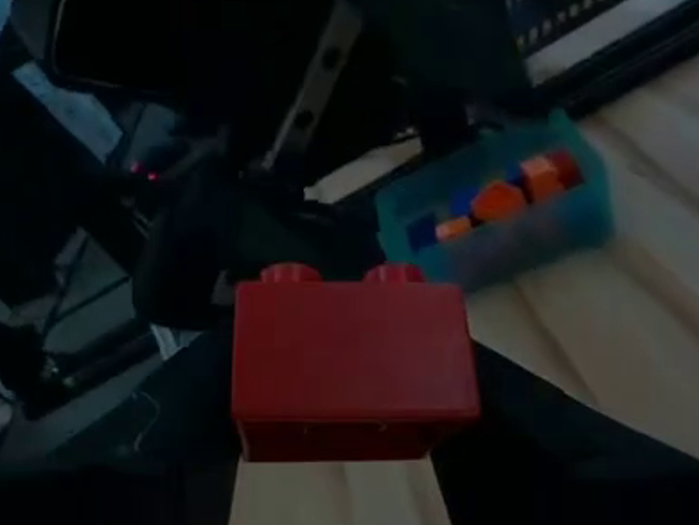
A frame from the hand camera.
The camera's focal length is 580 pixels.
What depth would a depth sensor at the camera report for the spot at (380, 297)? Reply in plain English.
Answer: The camera's distance to the spot at (380, 297) comes out to 3 in.
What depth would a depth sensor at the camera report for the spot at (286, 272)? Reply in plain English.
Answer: The camera's distance to the spot at (286, 272) comes out to 3 in.
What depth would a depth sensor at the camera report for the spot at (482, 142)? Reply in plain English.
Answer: The camera's distance to the spot at (482, 142) comes out to 24 in.
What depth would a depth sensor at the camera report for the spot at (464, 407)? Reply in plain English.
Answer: The camera's distance to the spot at (464, 407) comes out to 3 in.
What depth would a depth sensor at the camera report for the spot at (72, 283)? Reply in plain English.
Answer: The camera's distance to the spot at (72, 283) comes out to 136 in.
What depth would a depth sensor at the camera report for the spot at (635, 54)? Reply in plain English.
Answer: The camera's distance to the spot at (635, 54) comes out to 25 in.
